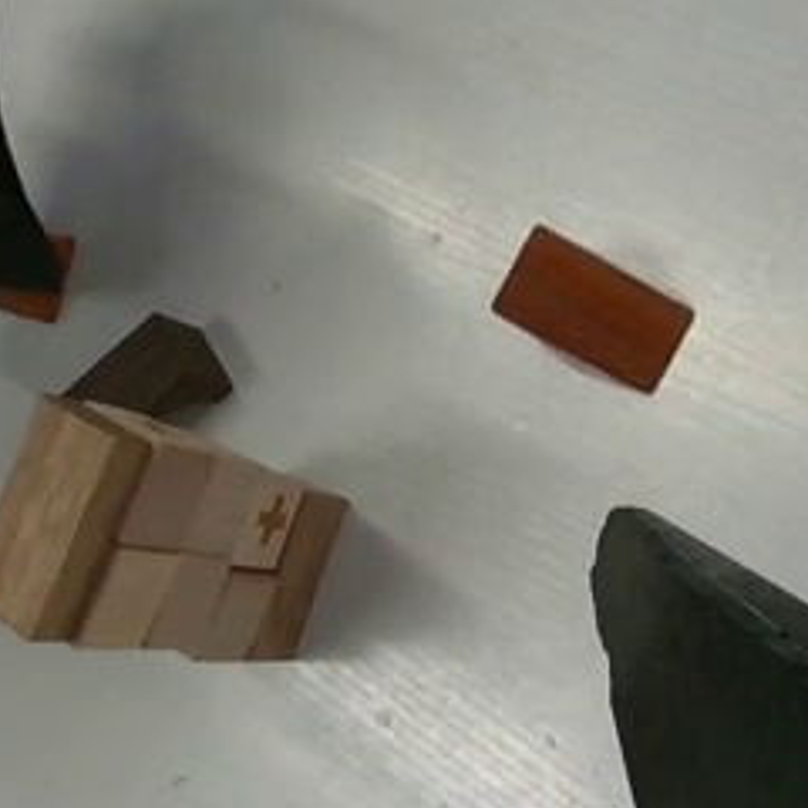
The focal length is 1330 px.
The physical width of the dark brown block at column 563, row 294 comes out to 28 millimetres.
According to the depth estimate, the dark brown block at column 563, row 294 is 396 millimetres from the camera.
